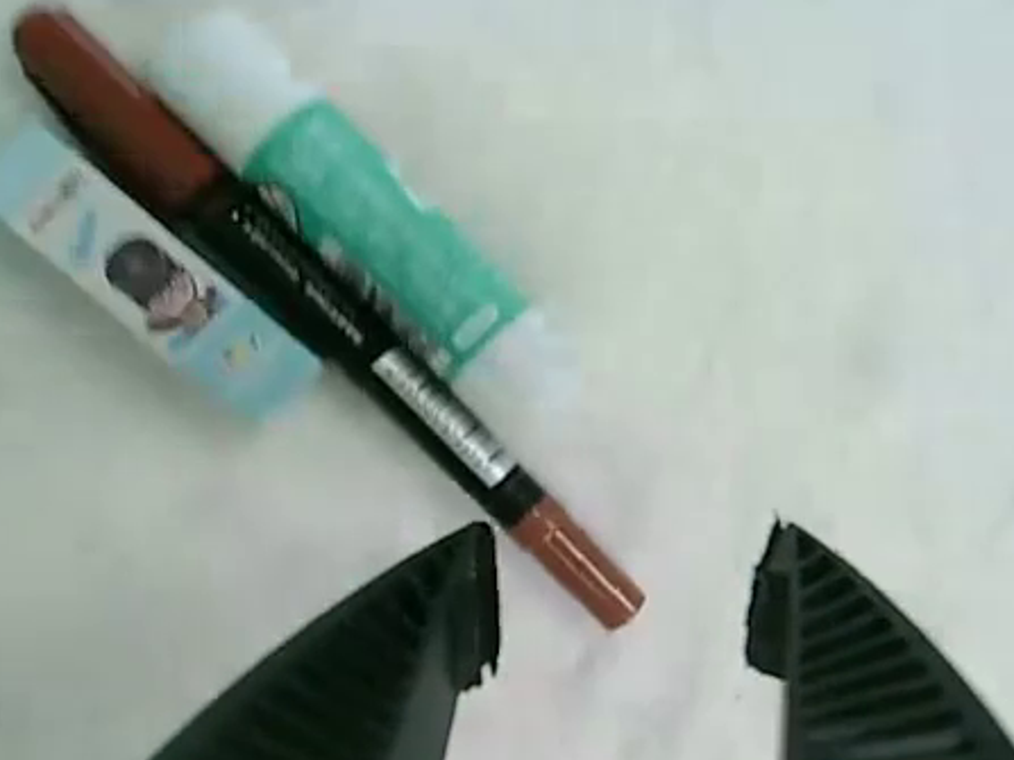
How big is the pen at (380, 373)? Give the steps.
Physical size ≈ 13.9 cm
Opposite edges: (17, 24), (632, 615)
Size in the image = √((632 - 17)² + (615 - 24)²) = 853 px
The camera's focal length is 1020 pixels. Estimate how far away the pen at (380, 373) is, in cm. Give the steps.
Distance = focal length · physical size / size in the image = 1020 · 13.9 / 853 = 16.6 cm
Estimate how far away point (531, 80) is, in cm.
17.9
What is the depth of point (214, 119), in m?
0.163
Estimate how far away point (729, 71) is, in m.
0.181
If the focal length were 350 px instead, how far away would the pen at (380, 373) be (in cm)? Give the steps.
Distance = focal length · physical size / size in the image = 350 · 13.9 / 853 = 5.7 cm
